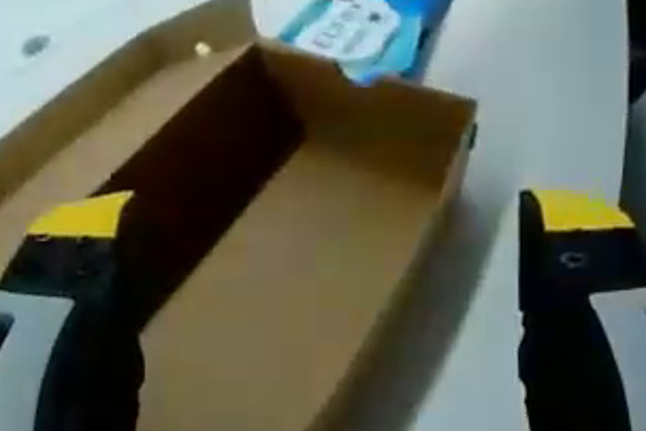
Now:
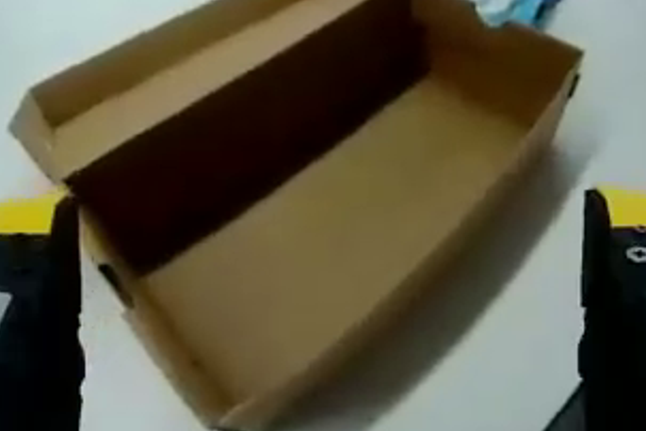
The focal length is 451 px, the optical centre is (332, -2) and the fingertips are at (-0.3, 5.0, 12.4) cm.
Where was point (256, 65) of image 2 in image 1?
[118, 167]
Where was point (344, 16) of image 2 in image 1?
[197, 95]
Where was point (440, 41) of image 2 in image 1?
[309, 106]
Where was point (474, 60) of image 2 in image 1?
[352, 122]
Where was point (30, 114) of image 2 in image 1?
out of view
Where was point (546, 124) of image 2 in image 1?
[452, 185]
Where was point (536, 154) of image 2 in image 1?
[447, 215]
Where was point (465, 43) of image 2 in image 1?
[338, 105]
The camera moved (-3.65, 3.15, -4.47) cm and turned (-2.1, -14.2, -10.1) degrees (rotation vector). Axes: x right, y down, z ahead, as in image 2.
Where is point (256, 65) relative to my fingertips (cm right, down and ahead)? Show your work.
Match in image 1: (118, 167)
Lens distortion: too large to triangulate
Depth ≈ 27.2 cm
Right of the camera = (x - centre x) · depth / focal length = (256 - 332) · 27.2 / 451 = -4.6 cm
Down from the camera = (y - centre y) · depth / focal length = (65 - (-2)) · 27.2 / 451 = 4.0 cm
Offset = (right, down, depth) - fingertips = (-4.6, 4.0, 27.2) - (-0.3, 5.0, 12.4) = (-4.3, -1.0, 14.8) cm
Between the fingers? no
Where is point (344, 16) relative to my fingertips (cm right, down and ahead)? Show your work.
Match in image 1: (197, 95)
Lens distortion: too large to triangulate
Depth ≈ 31.5 cm
Right of the camera = (x - centre x) · depth / focal length = (344 - 332) · 31.5 / 451 = 0.8 cm
Down from the camera = (y - centre y) · depth / focal length = (16 - (-2)) · 31.5 / 451 = 1.3 cm
Offset = (right, down, depth) - fingertips = (0.8, 1.3, 31.5) - (-0.3, 5.0, 12.4) = (1.1, -3.7, 19.1) cm
Between the fingers? no
